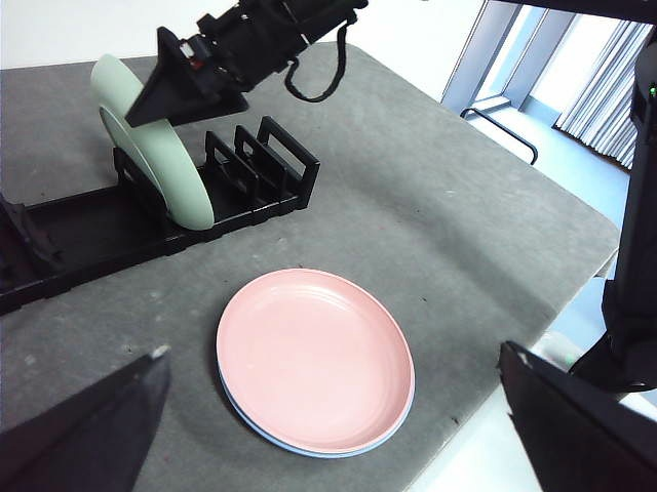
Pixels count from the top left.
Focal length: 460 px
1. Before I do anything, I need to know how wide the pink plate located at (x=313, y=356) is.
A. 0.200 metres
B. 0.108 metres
A
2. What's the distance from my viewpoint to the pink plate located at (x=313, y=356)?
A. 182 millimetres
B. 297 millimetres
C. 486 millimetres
C
